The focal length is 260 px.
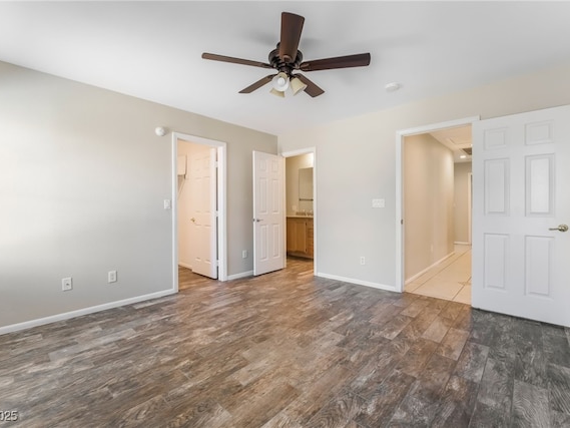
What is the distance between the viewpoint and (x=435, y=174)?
16.5 feet

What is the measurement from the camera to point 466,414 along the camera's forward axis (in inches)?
57.7

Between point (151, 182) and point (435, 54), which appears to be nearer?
point (435, 54)

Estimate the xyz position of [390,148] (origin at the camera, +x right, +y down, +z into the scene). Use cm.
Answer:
(143, -88, 358)

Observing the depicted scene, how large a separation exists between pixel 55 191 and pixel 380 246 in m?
3.88

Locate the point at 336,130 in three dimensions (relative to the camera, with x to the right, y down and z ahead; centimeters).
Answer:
(80, -130, 413)

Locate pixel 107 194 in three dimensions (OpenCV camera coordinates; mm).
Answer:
(-2029, -217, 2972)

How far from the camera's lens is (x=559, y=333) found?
7.84ft

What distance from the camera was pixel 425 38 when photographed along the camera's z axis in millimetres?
2084

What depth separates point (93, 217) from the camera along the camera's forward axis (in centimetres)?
287

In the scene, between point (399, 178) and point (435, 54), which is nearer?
point (435, 54)

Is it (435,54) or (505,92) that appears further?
(505,92)

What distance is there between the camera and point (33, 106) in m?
2.51

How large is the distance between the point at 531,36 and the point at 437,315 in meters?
2.57

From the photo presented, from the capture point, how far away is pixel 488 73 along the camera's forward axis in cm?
265

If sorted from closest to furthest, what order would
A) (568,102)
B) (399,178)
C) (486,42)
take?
(486,42)
(568,102)
(399,178)

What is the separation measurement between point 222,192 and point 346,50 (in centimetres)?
263

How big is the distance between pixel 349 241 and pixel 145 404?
124 inches

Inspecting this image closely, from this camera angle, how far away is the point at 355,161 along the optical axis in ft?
12.9

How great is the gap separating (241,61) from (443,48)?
1690 mm

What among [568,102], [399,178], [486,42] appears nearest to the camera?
[486,42]

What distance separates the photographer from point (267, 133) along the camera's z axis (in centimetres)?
476

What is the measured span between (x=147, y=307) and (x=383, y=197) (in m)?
3.30
